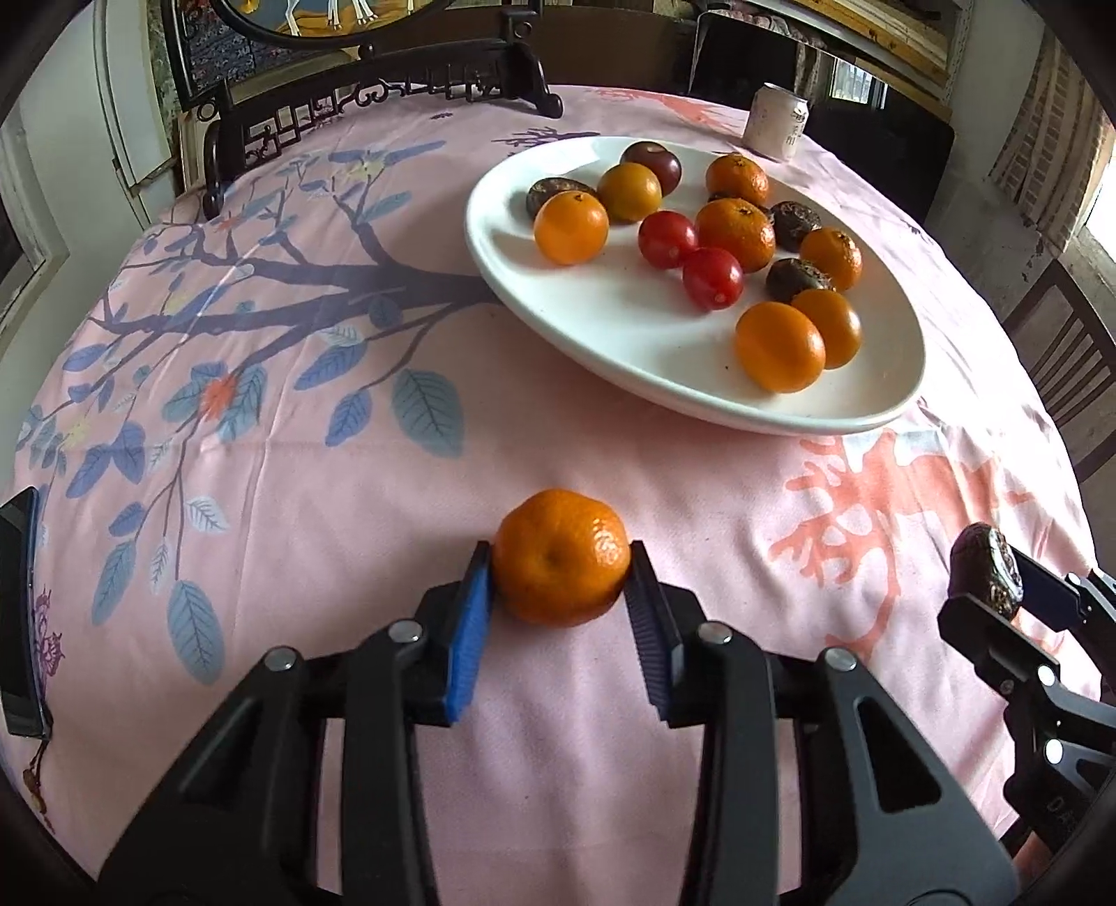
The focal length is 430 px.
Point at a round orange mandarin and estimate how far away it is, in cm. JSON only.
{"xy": [562, 555], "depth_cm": 10.5}
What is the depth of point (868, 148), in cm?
79.5
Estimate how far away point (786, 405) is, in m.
0.161
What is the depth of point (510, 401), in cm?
16.3
